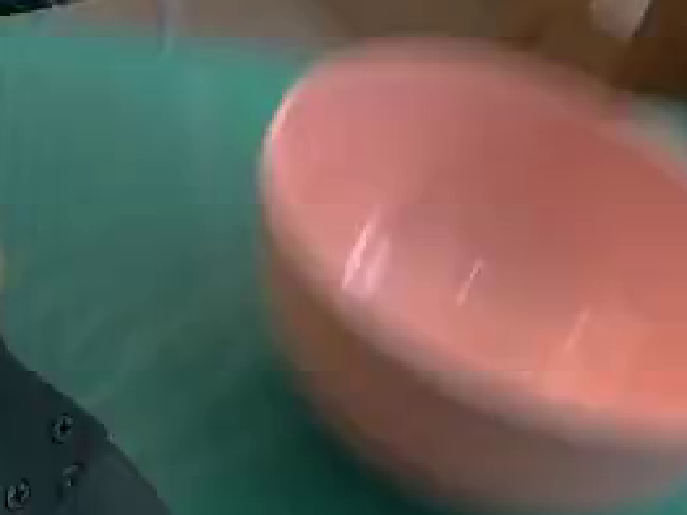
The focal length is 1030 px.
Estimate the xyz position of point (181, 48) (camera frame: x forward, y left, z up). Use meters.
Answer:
(0.532, 0.086, 0.111)

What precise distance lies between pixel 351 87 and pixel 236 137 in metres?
0.122

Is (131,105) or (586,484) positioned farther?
(131,105)

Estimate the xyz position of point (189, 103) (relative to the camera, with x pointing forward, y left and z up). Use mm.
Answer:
(498, 76, 76)

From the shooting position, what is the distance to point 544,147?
433mm

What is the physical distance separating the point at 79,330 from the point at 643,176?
0.232m

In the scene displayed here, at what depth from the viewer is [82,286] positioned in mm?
388

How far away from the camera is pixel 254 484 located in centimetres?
34.9

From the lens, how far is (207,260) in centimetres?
42.2

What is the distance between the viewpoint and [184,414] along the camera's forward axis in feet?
1.185

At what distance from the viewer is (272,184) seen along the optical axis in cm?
31.7

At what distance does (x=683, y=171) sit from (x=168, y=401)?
22.2 centimetres

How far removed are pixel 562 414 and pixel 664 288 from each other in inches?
5.53

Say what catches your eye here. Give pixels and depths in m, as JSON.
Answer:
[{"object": "bowl", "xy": [542, 275], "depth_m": 0.428}]

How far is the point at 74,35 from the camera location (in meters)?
0.513

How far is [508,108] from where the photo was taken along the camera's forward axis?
0.430 meters
